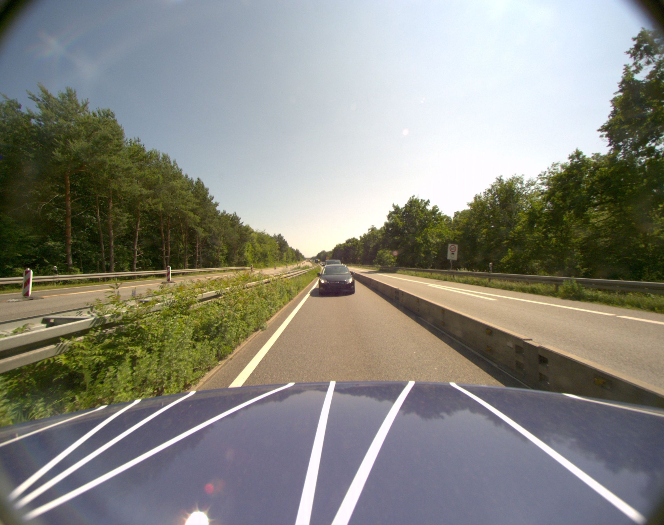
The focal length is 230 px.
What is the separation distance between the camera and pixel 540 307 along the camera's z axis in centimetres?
789

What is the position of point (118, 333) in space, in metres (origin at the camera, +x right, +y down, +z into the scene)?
(-2.62, 0.83, 2.85)

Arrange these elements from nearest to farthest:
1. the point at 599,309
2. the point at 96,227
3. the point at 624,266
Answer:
the point at 599,309 < the point at 624,266 < the point at 96,227

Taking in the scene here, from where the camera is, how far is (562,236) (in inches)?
980

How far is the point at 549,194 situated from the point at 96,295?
34100mm

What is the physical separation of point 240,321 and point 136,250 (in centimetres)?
2884

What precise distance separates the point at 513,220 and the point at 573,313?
98.0 feet

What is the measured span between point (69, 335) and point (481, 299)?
37.6ft

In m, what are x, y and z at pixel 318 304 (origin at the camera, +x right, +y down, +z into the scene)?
(-0.61, 1.61, 9.53)

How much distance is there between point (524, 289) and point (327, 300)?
9234mm

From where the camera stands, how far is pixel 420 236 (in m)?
37.5

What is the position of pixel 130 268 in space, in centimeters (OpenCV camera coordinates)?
(-2335, 41, 2678)

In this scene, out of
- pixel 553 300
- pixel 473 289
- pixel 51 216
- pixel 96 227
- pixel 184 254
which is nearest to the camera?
pixel 553 300

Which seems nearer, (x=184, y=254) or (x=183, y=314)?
(x=183, y=314)

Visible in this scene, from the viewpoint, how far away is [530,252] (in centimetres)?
2535

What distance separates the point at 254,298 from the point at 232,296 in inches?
24.2

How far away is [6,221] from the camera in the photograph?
15.0 meters

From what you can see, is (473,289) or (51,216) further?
(51,216)

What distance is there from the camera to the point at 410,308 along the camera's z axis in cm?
707

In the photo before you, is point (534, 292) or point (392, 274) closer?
point (534, 292)

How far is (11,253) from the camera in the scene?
15.3 meters

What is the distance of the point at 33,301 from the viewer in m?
9.14

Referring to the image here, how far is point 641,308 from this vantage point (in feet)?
22.4
